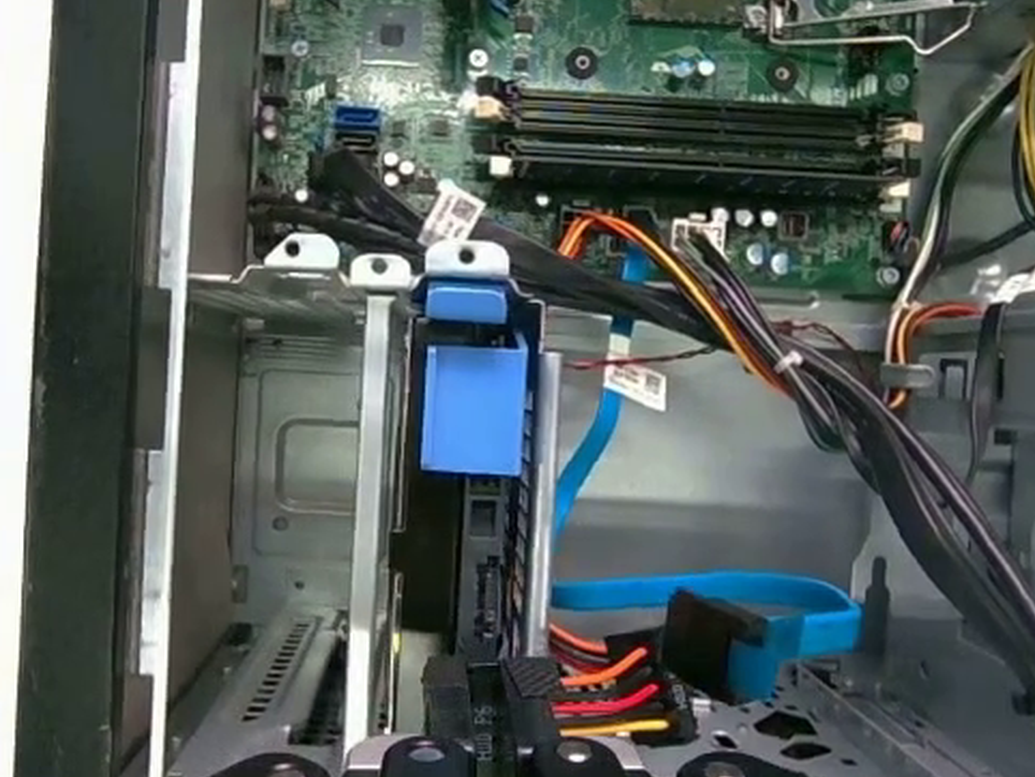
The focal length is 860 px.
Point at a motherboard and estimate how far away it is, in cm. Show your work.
Position in the image: (525, 24)
Edges: (264, 60), (916, 70)
Size in pixels = √((916 - 264)² + (70 - 60)²) = 652 px
True size ≈ 24.4 cm
Depth = focal length × true size / size in pixels = 860 × 24.4 / 652 = 32.2 cm
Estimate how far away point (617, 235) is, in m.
0.283
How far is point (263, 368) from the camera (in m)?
0.330
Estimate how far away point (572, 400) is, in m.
0.333
